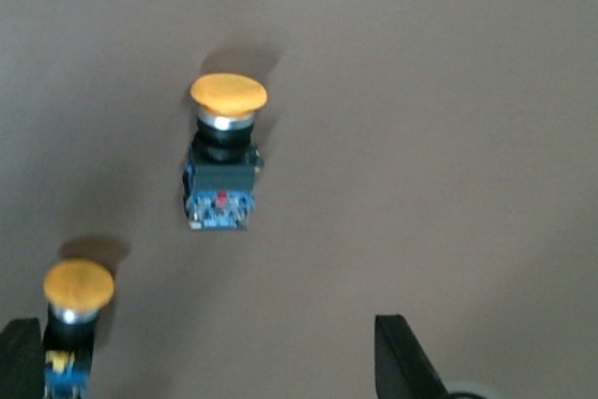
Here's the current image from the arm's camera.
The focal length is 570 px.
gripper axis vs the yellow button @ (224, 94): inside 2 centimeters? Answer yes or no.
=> no
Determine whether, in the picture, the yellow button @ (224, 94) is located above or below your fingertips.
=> above
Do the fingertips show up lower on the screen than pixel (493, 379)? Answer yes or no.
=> no
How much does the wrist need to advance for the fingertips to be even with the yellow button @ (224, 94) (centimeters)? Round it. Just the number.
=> 12
